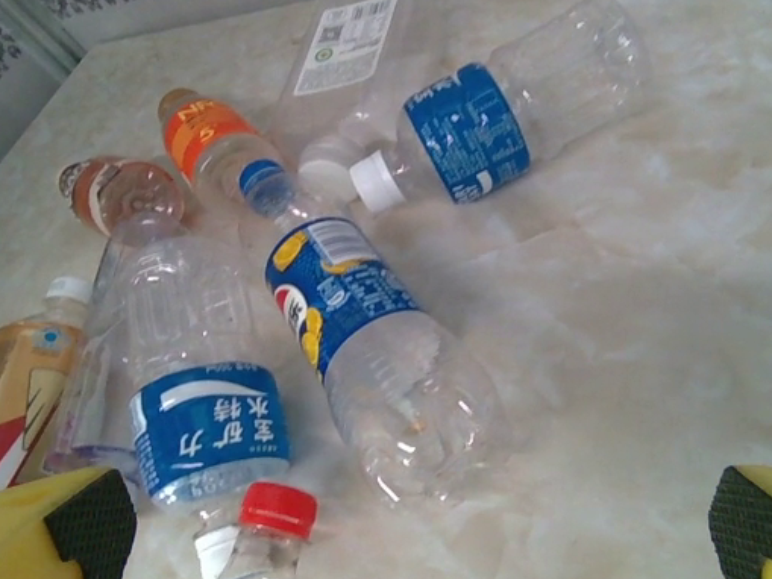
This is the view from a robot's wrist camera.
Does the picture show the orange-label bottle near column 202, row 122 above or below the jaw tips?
In the picture, the orange-label bottle near column 202, row 122 is above the jaw tips.

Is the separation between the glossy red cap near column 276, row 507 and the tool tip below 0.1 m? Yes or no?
no

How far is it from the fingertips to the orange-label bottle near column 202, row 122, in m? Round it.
That's about 0.35 m.

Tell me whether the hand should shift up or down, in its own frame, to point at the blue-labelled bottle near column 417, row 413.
Move the gripper down.

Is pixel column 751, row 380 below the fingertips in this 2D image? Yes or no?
No.

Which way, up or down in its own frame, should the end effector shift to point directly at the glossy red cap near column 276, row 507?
Shift down.

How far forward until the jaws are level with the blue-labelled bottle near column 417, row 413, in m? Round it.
0.11 m in the pointing direction.

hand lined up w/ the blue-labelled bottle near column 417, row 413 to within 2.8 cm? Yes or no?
no

